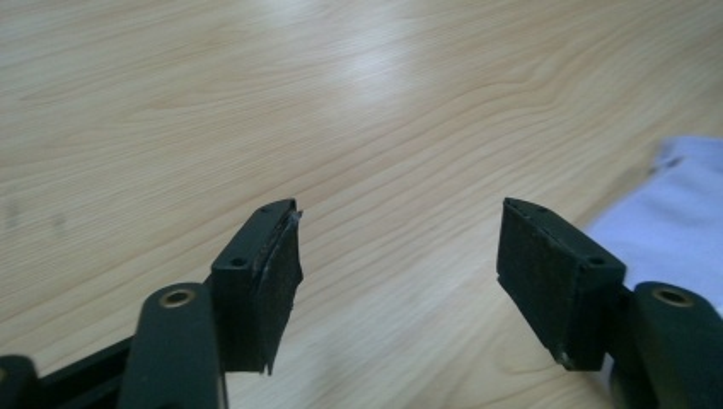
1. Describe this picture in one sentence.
Two black gripper fingers are held open above a light wood-grain surface, with a pale lavender piece of fabric at the right edge.
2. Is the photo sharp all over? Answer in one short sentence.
No, it looks somewhat soft and blurry.
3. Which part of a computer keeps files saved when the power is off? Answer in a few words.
The storage drive
4. Which is nearer to the camera, would you say: the surface at (428, 70) or the surface at (106, 382)?
the surface at (106, 382)
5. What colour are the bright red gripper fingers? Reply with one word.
Black
6. Which one is farther, camera-wise: the point at (674, 222) or the surface at (67, 84)?
the surface at (67, 84)
